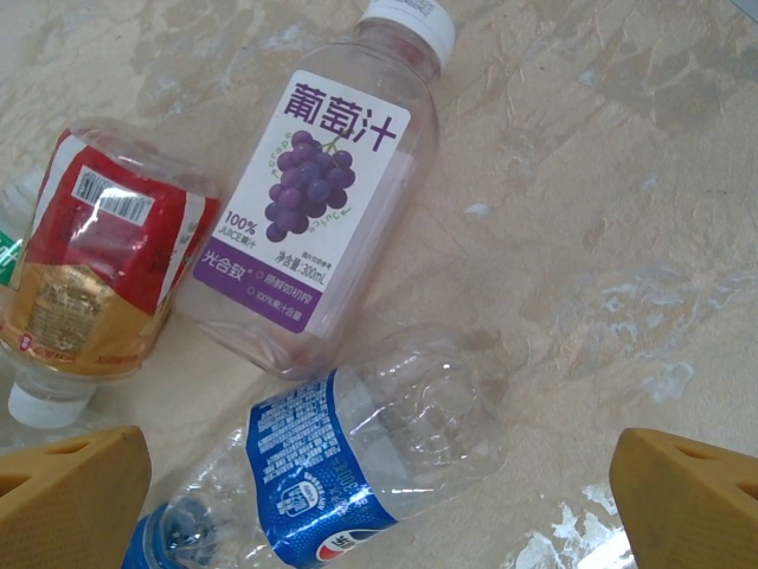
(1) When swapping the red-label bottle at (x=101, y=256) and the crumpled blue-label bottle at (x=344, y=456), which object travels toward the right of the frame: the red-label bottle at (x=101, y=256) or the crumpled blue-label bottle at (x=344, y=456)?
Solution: the red-label bottle
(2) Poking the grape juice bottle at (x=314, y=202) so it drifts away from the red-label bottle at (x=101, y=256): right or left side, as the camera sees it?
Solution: left
